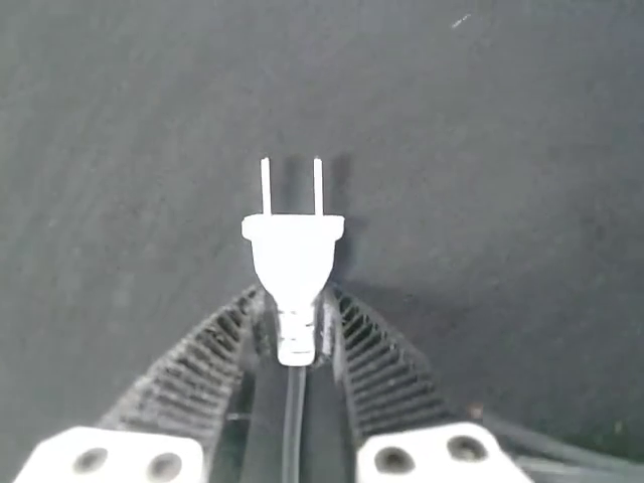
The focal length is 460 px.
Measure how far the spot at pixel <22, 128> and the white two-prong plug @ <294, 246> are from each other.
I get 7.9 cm.
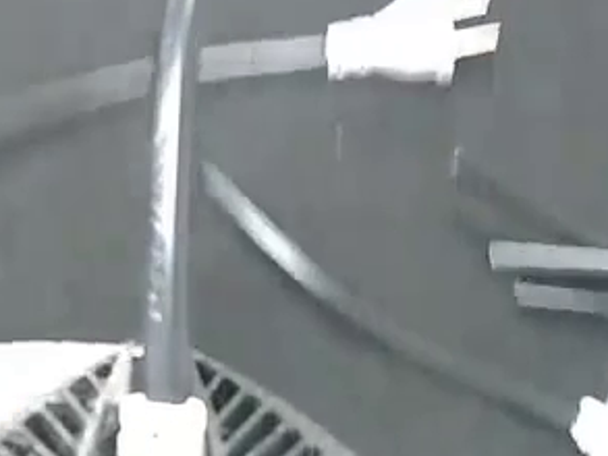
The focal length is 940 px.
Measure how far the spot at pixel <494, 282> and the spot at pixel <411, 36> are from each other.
I get 8.4 cm.
